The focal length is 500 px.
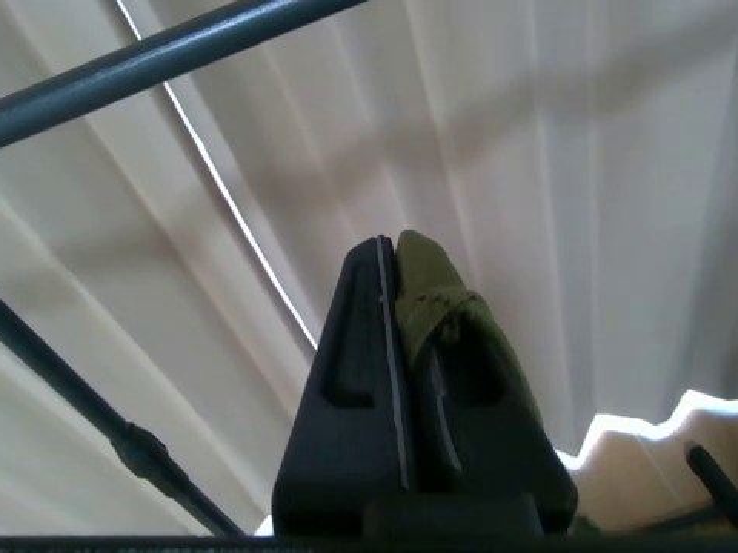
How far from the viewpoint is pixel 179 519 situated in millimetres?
1080

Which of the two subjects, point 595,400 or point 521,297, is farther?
point 595,400

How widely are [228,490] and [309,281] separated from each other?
0.576 m

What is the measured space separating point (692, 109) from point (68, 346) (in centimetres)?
89.6

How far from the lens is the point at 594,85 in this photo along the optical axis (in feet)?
1.967

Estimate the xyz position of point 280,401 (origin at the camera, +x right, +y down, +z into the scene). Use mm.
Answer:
(-161, 222, 885)

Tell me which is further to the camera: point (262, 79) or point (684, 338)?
point (684, 338)

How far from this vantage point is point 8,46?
0.477 meters

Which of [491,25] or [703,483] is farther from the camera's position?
[703,483]

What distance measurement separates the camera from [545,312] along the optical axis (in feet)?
2.675

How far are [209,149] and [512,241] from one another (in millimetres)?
429

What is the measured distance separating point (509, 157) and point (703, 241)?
0.363 m

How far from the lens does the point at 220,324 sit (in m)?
0.739

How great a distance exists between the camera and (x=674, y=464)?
1.040 m

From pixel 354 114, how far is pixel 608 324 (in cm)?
59.1

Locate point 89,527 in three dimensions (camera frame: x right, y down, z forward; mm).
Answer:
(-581, 522, 1010)

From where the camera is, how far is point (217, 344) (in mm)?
759

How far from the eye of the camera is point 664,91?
61.3 cm

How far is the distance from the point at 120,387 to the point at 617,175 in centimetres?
78.9

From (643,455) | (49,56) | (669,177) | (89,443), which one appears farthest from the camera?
(643,455)

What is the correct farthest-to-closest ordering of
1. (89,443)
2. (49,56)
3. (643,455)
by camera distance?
(643,455), (89,443), (49,56)

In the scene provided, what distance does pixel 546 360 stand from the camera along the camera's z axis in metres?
0.893

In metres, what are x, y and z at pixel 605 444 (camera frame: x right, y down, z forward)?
(0.510, 0.367, 1.106)
